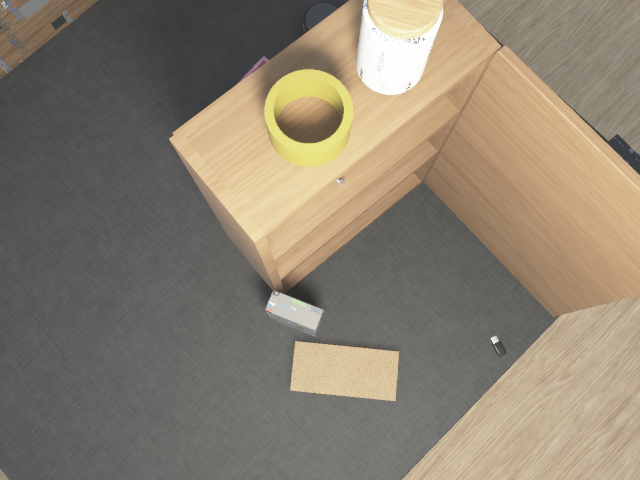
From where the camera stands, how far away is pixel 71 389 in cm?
119.1

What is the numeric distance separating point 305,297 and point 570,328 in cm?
98.5

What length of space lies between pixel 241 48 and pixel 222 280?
48.5 centimetres

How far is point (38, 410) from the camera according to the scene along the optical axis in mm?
1183

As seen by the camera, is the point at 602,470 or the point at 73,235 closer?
the point at 73,235

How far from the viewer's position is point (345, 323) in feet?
4.005

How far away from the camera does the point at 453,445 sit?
1.787m

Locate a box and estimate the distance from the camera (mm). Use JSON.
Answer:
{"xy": [344, 371], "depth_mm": 1181}

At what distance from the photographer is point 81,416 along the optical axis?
1181 mm

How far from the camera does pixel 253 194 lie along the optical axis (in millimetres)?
726

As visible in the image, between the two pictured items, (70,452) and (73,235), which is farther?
(73,235)

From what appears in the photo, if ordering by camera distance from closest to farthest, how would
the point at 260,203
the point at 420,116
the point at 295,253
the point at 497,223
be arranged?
the point at 260,203
the point at 420,116
the point at 295,253
the point at 497,223

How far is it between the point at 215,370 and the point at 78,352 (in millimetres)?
258

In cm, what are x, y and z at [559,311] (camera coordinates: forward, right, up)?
(118.0, 43.7, -13.1)

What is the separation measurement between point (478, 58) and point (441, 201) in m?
0.530

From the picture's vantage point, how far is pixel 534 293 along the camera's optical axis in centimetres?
121.8

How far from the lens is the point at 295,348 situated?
1189 millimetres

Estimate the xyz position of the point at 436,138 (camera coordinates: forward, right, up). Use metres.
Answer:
(1.065, 0.192, 0.167)
